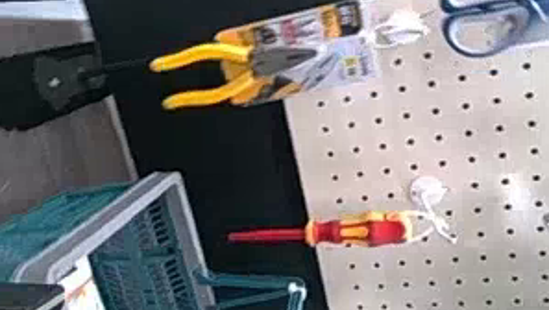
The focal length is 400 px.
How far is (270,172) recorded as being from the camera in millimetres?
542

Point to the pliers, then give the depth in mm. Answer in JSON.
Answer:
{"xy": [235, 52], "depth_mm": 360}

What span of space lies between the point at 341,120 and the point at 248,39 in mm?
146

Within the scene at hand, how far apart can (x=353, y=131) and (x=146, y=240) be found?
0.267 metres

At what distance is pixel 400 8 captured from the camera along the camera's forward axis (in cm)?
40.2

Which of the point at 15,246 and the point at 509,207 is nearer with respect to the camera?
the point at 15,246

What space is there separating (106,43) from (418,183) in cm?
45.1

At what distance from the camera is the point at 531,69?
394 millimetres

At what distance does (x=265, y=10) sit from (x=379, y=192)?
25.8 cm

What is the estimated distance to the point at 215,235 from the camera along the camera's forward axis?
59.3cm

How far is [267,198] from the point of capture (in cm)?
55.4

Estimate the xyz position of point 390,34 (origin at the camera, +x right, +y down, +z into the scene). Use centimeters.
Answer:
(11.8, -12.4, 40.9)

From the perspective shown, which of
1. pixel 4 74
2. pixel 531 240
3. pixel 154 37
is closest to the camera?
pixel 4 74

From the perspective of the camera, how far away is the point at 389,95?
1.406 ft

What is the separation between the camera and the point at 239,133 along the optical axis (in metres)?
0.538

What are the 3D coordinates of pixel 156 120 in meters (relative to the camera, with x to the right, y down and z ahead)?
(-0.170, -0.049, 0.565)

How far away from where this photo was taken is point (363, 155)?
17.85 inches

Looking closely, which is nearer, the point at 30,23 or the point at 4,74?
the point at 4,74
